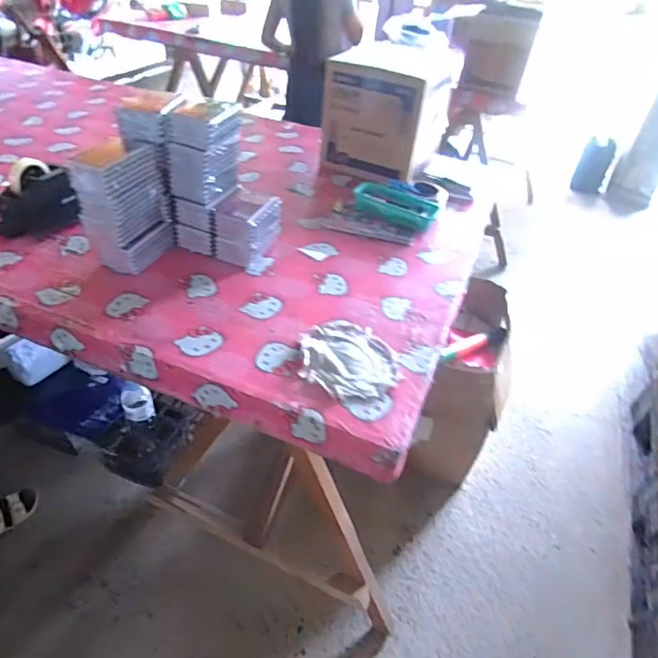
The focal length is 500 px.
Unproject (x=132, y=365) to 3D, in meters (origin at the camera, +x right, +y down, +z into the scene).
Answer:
(-0.368, 0.069, 0.936)

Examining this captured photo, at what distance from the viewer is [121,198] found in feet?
3.27

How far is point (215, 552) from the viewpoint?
1580 millimetres

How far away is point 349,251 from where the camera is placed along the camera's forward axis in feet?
4.11

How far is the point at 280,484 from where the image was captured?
136.2 centimetres

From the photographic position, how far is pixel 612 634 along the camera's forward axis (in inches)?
61.15

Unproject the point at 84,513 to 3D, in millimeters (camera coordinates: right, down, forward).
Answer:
(-817, 617, 1668)

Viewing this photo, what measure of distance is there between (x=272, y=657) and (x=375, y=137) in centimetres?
156.5

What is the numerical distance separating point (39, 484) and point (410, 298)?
1.45 metres

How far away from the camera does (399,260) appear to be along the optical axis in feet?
4.08

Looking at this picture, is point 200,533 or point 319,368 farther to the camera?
point 200,533

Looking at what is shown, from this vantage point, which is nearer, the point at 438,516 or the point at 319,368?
the point at 319,368

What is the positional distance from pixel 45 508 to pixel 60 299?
997 millimetres

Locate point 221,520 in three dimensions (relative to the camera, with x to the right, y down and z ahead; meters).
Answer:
(-0.298, 0.529, 1.384)

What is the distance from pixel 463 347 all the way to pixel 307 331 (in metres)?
0.77

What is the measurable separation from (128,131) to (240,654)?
4.707 ft

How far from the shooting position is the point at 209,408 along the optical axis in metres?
0.90

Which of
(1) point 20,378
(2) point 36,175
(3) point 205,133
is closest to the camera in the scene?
(3) point 205,133

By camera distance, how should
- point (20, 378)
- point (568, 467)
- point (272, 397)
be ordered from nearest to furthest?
point (272, 397) → point (20, 378) → point (568, 467)

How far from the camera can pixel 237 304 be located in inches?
40.65

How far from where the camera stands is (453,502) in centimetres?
184.7

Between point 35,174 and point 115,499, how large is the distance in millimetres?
1051

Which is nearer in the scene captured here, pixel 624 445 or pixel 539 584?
pixel 539 584
